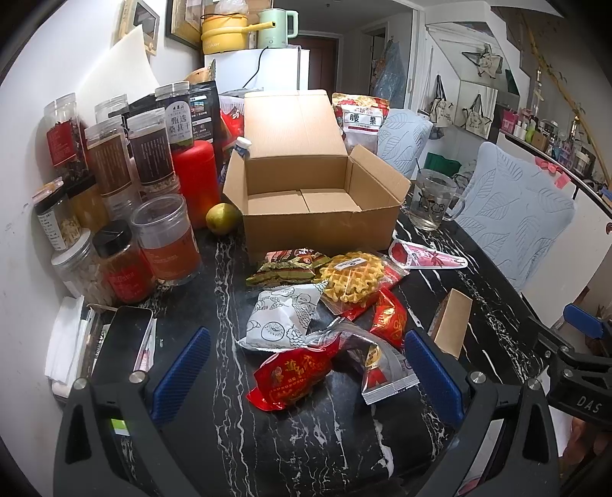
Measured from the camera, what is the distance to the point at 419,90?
150.7cm

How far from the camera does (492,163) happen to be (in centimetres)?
59.0

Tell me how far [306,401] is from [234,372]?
0.269 ft

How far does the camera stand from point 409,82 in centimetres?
148.4

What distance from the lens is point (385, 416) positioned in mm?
190

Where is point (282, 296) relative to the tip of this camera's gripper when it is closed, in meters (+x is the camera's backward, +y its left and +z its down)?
(-0.106, 0.022, 0.004)

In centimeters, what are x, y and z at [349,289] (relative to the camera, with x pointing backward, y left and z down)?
(-27.7, -5.4, 3.7)

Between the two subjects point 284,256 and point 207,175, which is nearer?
point 284,256

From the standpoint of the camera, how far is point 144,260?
0.895 feet

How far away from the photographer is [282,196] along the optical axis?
505mm

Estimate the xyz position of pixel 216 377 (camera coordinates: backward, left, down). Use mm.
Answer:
(-217, 95, 128)

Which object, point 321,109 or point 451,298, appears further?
point 321,109

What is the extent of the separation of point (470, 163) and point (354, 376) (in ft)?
7.86

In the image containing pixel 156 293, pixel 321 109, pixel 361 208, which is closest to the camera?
pixel 156 293

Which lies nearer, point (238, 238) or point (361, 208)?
point (238, 238)

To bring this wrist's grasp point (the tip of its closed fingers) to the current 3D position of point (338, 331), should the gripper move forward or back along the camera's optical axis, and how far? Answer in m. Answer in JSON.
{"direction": "forward", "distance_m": 0.095}

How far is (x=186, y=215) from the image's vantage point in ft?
0.93

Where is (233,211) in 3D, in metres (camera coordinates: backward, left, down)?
(-0.387, 0.124, -0.082)

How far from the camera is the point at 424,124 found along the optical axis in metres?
0.65

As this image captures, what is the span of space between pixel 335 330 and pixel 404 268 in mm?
183

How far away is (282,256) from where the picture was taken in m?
0.28

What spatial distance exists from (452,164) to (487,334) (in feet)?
7.18

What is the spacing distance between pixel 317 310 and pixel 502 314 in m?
0.32

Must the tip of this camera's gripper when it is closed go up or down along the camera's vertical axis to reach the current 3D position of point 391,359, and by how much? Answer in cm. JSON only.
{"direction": "down", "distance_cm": 5.4}

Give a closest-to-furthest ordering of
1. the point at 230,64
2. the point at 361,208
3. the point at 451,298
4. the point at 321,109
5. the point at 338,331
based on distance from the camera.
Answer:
the point at 338,331, the point at 451,298, the point at 361,208, the point at 321,109, the point at 230,64

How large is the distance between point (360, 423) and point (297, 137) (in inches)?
21.25

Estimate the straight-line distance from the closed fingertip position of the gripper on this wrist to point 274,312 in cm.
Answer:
10.1
